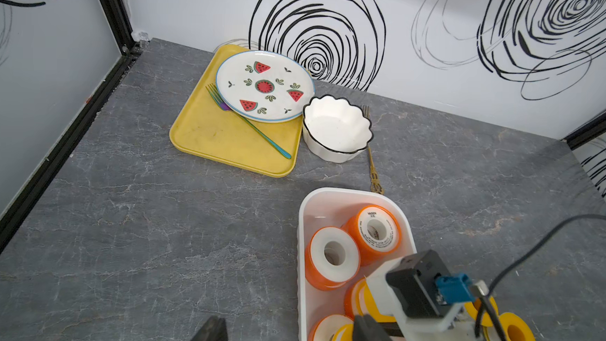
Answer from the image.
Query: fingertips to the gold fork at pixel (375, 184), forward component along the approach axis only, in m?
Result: Close to 0.342 m.
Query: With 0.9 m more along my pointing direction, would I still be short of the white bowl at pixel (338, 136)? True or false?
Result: false
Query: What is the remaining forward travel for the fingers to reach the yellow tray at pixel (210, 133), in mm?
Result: The yellow tray at pixel (210, 133): 365 mm.
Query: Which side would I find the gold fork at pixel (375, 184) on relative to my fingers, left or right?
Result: The answer is right.
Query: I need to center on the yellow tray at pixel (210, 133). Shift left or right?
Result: From what I can see, left.
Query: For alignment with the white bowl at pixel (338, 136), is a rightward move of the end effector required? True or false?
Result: true
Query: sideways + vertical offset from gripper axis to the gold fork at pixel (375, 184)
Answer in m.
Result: It's 0.167 m right and 0.103 m down in the gripper's frame.
